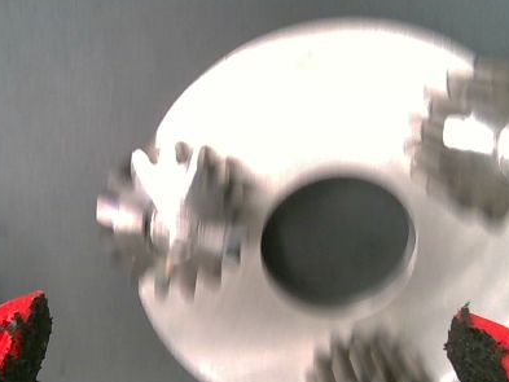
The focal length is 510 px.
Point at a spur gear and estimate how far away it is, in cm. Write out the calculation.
Position in the image: (166, 213)
Endpoints: (165, 147), (173, 282)
Size in the image = sqrt((173 - 165)^2 + (282 - 147)^2) = 135 px
Physical size ≈ 4.2 cm
Depth = focal length * physical size / size in the image = 510 * 4.2 / 135 = 15.9 cm
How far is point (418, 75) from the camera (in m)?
0.15
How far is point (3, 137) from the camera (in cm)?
17.2
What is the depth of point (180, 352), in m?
0.19
